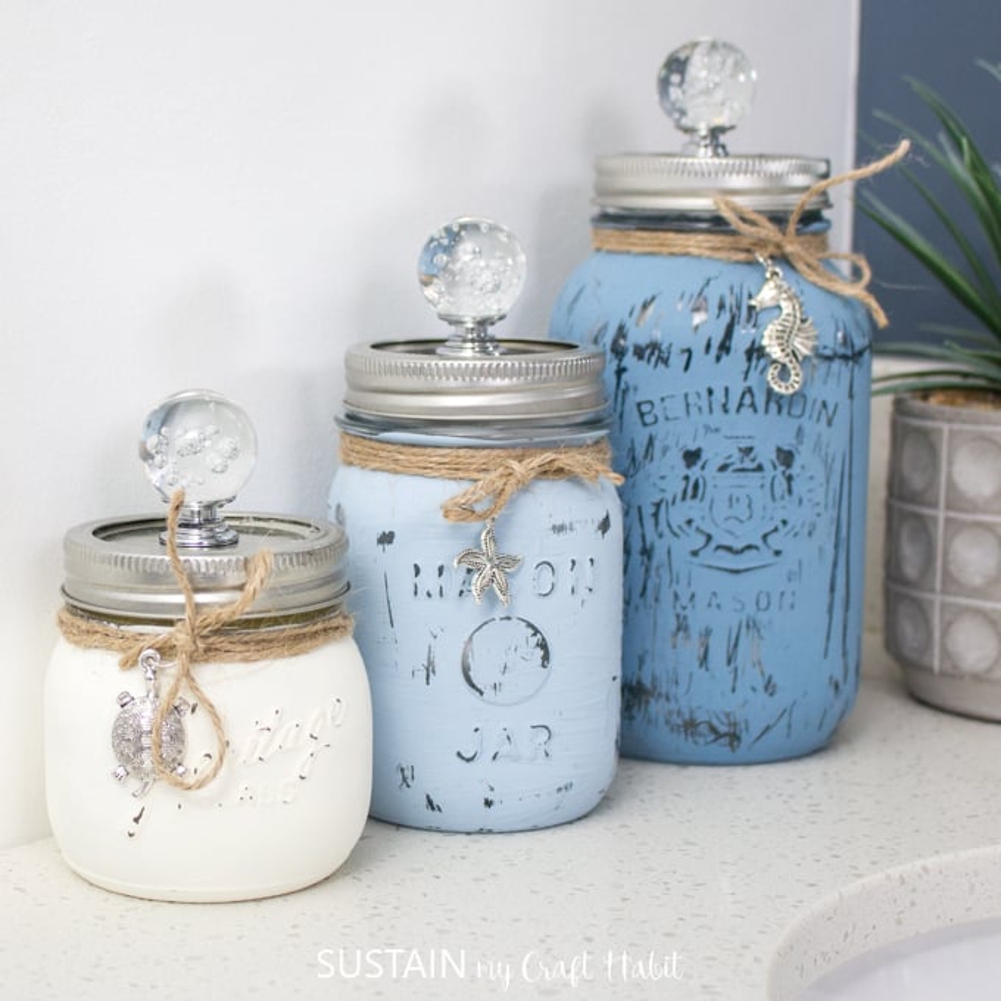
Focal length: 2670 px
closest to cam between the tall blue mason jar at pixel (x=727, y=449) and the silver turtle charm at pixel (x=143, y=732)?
The silver turtle charm.
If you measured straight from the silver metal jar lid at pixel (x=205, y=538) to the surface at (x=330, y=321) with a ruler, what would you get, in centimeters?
12.4 cm.
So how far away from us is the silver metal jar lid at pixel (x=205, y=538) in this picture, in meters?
0.688 m.
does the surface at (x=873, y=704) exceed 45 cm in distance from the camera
Yes.
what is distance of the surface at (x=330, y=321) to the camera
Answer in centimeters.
79.2 cm.
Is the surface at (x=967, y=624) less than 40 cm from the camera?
No.
